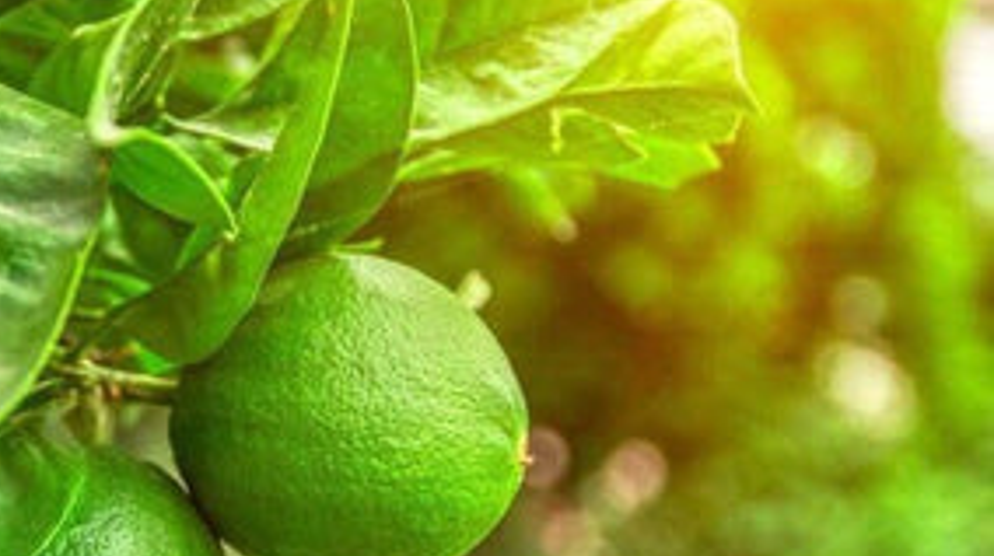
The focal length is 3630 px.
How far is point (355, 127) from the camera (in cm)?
57.0
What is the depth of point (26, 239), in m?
0.507
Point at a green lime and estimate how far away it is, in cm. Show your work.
Pixel: (351, 428)
Endpoints: (173, 445), (523, 407)
Size in the image = √((523 - 173)² + (445 - 407)²) = 352 px
Real size ≈ 5.9 cm
Depth = focal length · real size / size in the image = 3630 · 5.9 / 352 = 60.8 cm
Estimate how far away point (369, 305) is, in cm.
60.3
